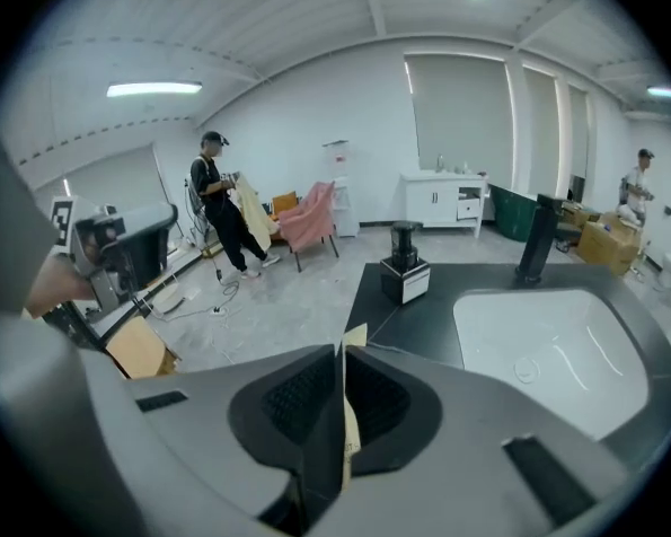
The white cabinet at (444, 196) — depth?
5.8 feet
Depth ordering question: the surface at (383, 149) in front of the surface at (412, 292) relative to the camera? Return a boolean.
false
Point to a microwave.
I don't see any microwave in this image.
Range to the black sink counter at (417, 319)?
0.9 feet
Point to a person.
(220, 202)
